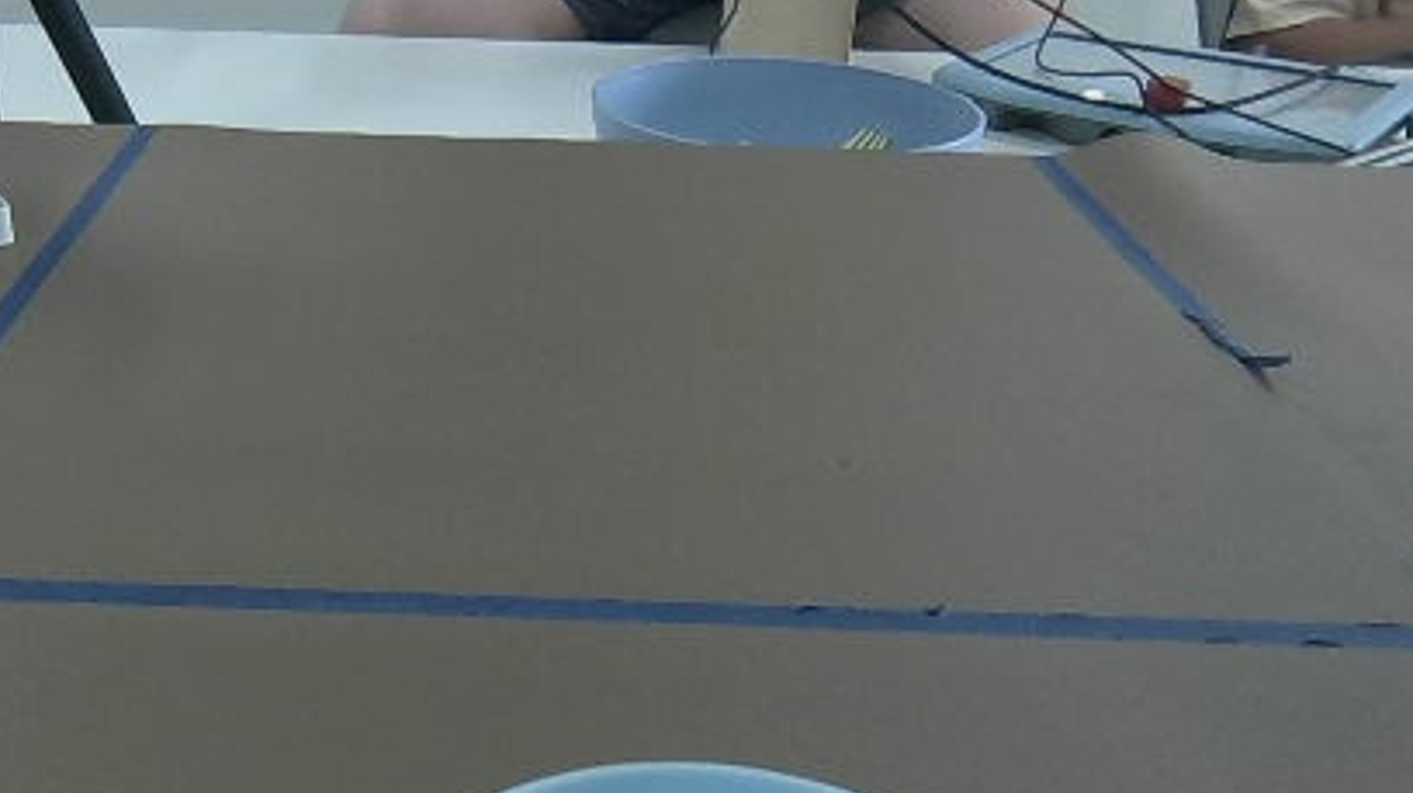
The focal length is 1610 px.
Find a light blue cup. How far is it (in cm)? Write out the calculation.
Position in the image: (687, 98)
Endpoints: (593, 96), (978, 108)
Size in pixels = sqrt((978 - 593)^2 + (108 - 96)^2) = 385 px
True size ≈ 19.5 cm
Depth = focal length * true size / size in pixels = 1610 * 19.5 / 385 = 81.5 cm
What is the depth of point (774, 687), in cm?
35.3
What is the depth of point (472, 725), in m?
0.337
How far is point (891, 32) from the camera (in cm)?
143.3
